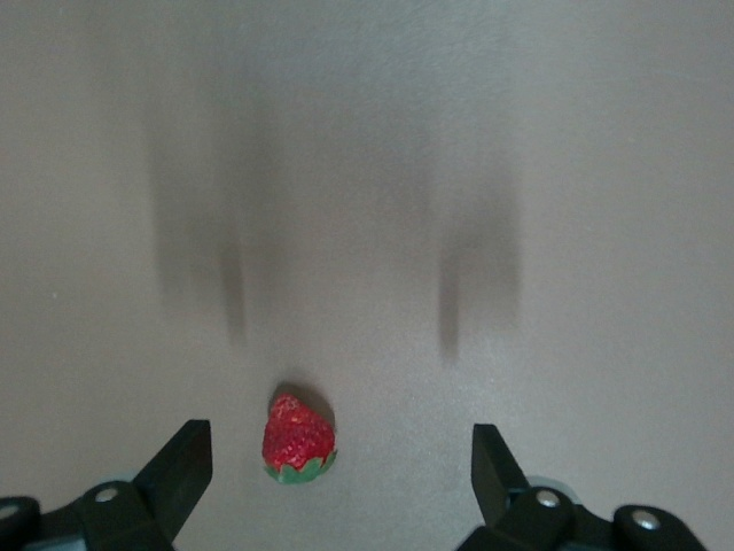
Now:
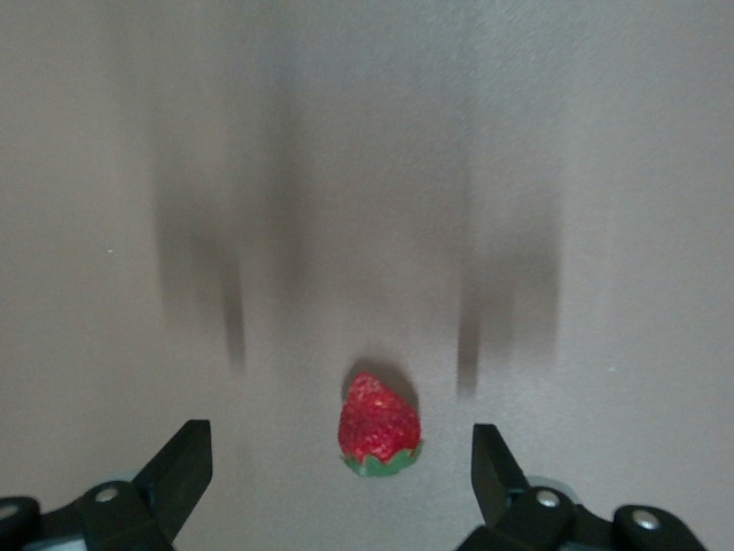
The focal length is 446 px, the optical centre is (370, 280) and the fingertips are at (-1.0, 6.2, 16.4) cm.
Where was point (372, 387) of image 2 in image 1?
[290, 406]
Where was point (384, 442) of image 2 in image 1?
[298, 452]
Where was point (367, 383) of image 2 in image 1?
[286, 403]
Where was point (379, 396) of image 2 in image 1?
[295, 413]
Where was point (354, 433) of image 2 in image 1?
[273, 447]
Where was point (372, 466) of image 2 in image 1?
[288, 474]
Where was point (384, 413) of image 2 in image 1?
[298, 428]
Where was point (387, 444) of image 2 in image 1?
[300, 454]
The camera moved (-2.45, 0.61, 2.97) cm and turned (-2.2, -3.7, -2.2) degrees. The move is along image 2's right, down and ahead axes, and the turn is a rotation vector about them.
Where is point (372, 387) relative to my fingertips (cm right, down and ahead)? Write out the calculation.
Match in image 1: (290, 406)
Lens distortion: small
Without the rotation = (290, 406) rotated by (2.2, 3.7, 2.2) degrees = (316, 384)
Disparity in x = 316 − 372 = -56 px
Pixels from centre = 316 − 370 = -54 px
Depth = (focal length × move right − pixels from centre × move ahead) / disparity = (446 × (-2.45) − (-54) × 2.97) / (-56) = (-1092.7 − (-160.38)) / (-56) = -932.32 / (-56) = 16.6 cm
Right of the camera = (x − centre x) × depth / focal length = (372 − 370) × 16.6 / 446 = 0.1 cm
Down from the camera = (y − centre y) × depth / focal length = (387 − 280) × 16.6 / 446 = 4.0 cm
From the fingertips = (right, down, depth) − fingertips = (0.1, 4.0, 16.6) − (-1.0, 6.2, 16.4) = (1.1, -2.2, 0.2) cm
Is that point where the fingertips would close? no
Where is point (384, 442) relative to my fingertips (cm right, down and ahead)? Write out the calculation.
Match in image 1: (298, 452)
Lens distortion: small
Without the rotation = (298, 452) rotated by (2.2, 3.7, 2.2) degrees = (322, 429)
Disparity in x = 322 − 384 = -62 px
Pixels from centre = 322 − 370 = -48 px
Depth = (focal length × move right − pixels from centre × move ahead) / disparity = (446 × (-2.45) − (-48) × 2.97) / (-62) = (-1092.7 − (-142.56)) / (-62) = -950.14 / (-62) = 15.3 cm
Right of the camera = (x − centre x) × depth / focal length = (384 − 370) × 15.3 / 446 = 0.5 cm
Down from the camera = (y − centre y) × depth / focal length = (442 − 280) × 15.3 / 446 = 5.6 cm
From the fingertips = (right, down, depth) − fingertips = (0.5, 5.6, 15.3) − (-1.0, 6.2, 16.4) = (1.5, -0.6, -1.1) cm
Is that point where the fingertips would close? yes
